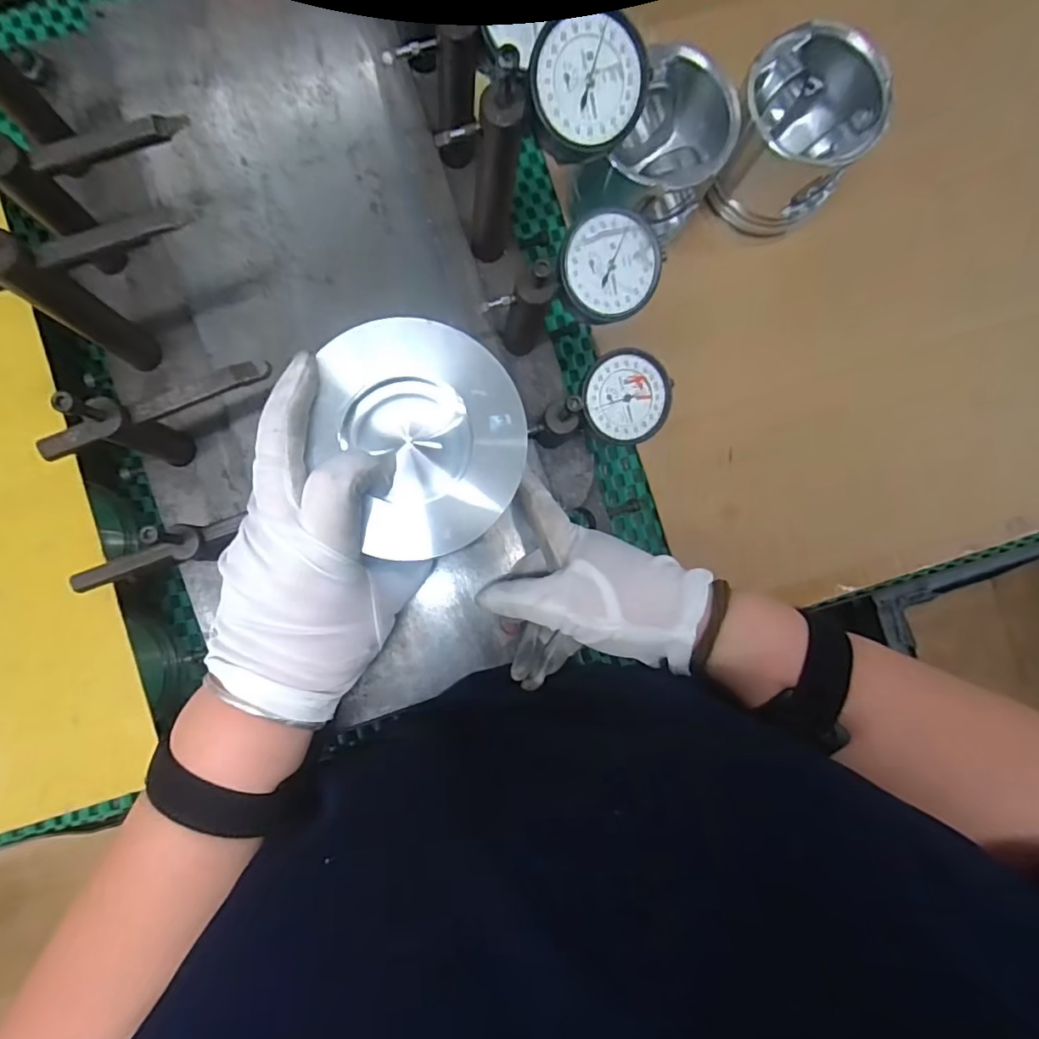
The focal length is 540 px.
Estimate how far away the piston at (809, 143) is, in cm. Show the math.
Edge pixels: (869, 40), (715, 213)
True size ≈ 19.8 cm
Size in pixels = √((869 - 715)² + (213 - 40)²) = 232 px
Distance = focal length · true size / size in pixels = 540 · 19.8 / 232 = 46.1 cm
